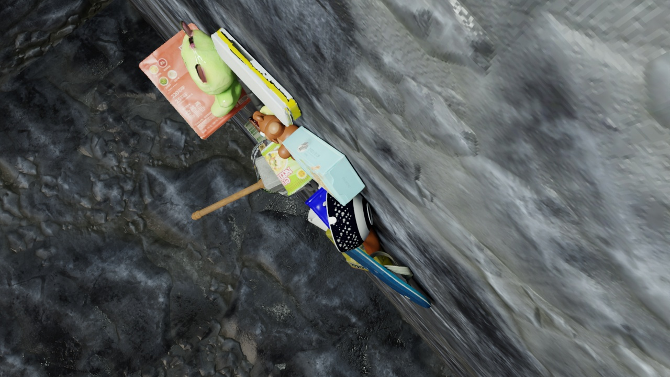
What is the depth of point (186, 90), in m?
1.09
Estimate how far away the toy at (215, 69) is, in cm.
101.9
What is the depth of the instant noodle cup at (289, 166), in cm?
100.5
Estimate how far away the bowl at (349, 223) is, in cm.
88.3
